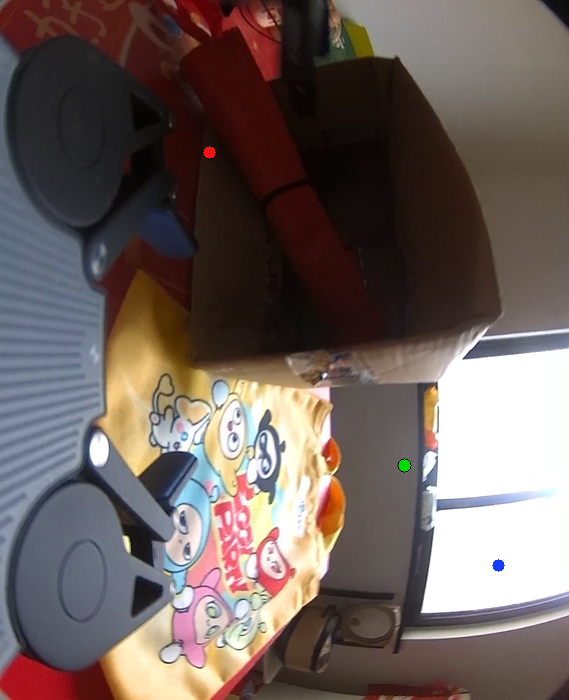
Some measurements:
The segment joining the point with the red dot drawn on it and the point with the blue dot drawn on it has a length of 184.7 centimeters.
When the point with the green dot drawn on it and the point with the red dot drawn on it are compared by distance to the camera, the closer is the point with the red dot drawn on it.
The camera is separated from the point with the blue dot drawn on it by 100.5 centimeters.
